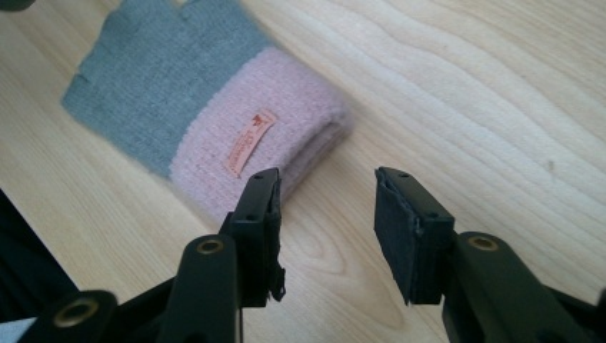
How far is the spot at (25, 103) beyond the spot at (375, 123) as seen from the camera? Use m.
0.048 m.

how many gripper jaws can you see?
there are two gripper jaws in view.

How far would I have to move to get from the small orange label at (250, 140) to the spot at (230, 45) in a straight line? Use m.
0.067 m.

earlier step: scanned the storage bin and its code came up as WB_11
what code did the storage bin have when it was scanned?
the storage bin's code was WB_11.

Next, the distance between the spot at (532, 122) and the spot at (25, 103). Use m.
0.304 m.

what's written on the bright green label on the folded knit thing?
the label isn't green, it's orangey-pink

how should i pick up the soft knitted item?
pinch the folded layers together gently

